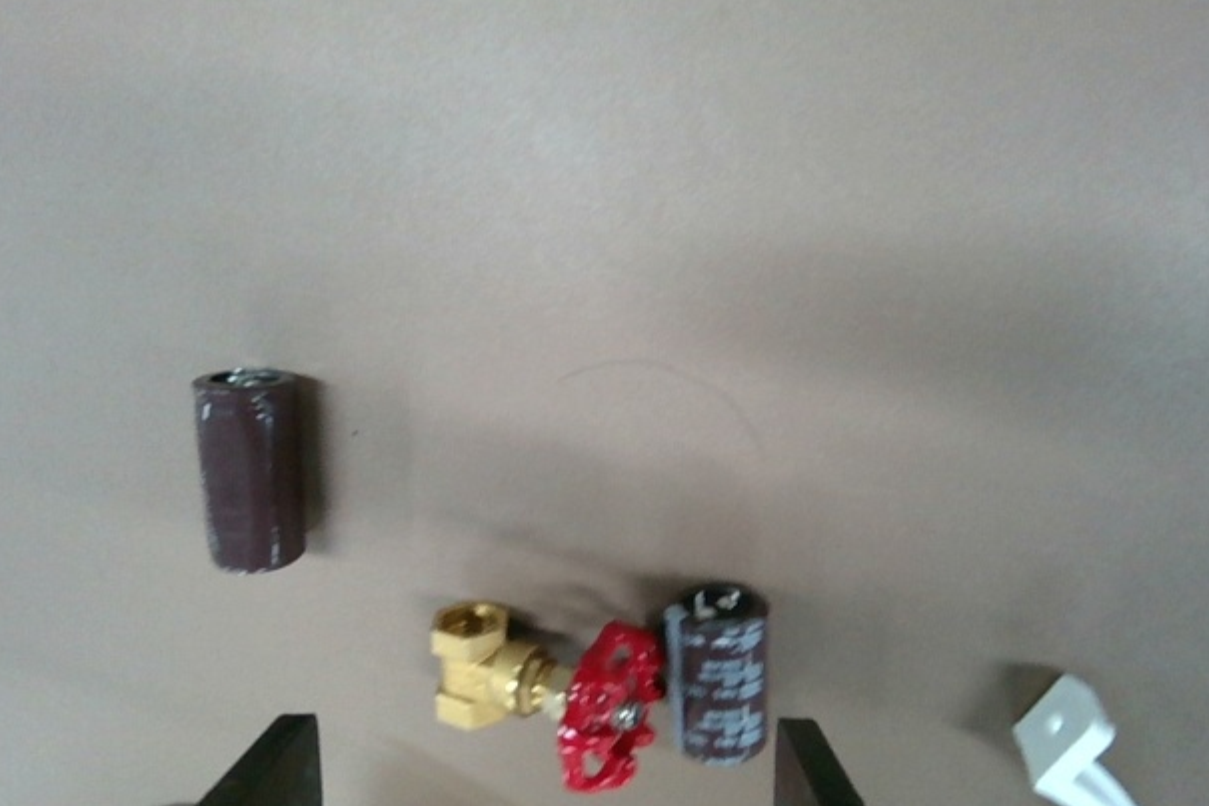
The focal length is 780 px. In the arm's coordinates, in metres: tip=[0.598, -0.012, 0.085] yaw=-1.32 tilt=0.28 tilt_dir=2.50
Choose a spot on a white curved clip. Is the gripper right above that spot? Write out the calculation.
White curved clip: at (1062, 733)
Where the gripper would land: (625, 586)
Gap right in the image ≈ 0.125 m
Gap up in the image ≈ -0.025 m
Image right, in the arm's axes = (cos(yaw), sin(yaw)) = (cos(-1.32), sin(-1.32)) = (0.248, -0.969)
Image up, in the arm's axes = (-sin(yaw), cos(yaw)) = (0.969, 0.248)
Move = gap right · image right + gap up · image up = 0.125 · (0.248, -0.969) + (-0.025) · (0.969, 0.248) = (0.007, -0.127) m
Target = tip + move = (0.598, -0.012) + (0.007, -0.127) = (0.605, -0.139) m
Distance to move = √(0.007² + (-0.127)²) = 0.127 m
Lined up (within 0.02 m)? 0.127 ≥ 0.02, so no
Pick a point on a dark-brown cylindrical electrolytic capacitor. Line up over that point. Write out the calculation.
Dark-brown cylindrical electrolytic capacitor: at (244, 407)
Where the gripper would land: (625, 586)
Gap right in the image ≈ -0.113 m
Gap up in the image ≈ 0.061 m
Image right, in the arm's axes = (cos(yaw), sin(yaw)) = (cos(-1.32), sin(-1.32)) = (0.248, -0.969)
Image up, in the arm's axes = (-sin(yaw), cos(yaw)) = (0.969, 0.248)
Move = gap right · image right + gap up · image up = -0.113 · (0.248, -0.969) + 0.061 · (0.969, 0.248) = (0.031, 0.125) m
Target = tip + move = (0.598, -0.012) + (0.031, 0.125) = (0.629, 0.113) m
Distance to move = √(0.031² + 0.125²) = 0.129 m
Lined up already (within 0.02 m)? 0.129 ≥ 0.02, so no
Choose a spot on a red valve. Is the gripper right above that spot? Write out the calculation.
Red valve: at (614, 687)
Where the gripper would land: (625, 586)
Gap right in the image ≈ 0.004 m
Gap up in the image ≈ -0.012 m
Image right, in the arm's axes = (cos(yaw), sin(yaw)) = (cos(-1.32), sin(-1.32)) = (0.248, -0.969)
Image up, in the arm's axes = (-sin(yaw), cos(yaw)) = (0.969, 0.248)
Move = gap right · image right + gap up · image up = 0.004 · (0.248, -0.969) + (-0.012) · (0.969, 0.248) = (-0.011, -0.007) m
Target = tip + move = (0.598, -0.012) + (-0.011, -0.007) = (0.587, -0.019) m
Distance to move = √((-0.011)² + (-0.007)²) = 0.013 m
Lined up (within 0.02 m)? 0.013 < 0.02, so yes
